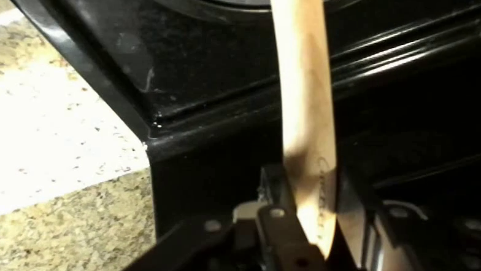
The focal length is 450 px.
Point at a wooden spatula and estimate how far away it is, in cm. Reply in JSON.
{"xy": [305, 77], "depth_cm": 15.7}
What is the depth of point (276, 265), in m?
0.10
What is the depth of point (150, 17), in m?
0.27
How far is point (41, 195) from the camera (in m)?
0.50
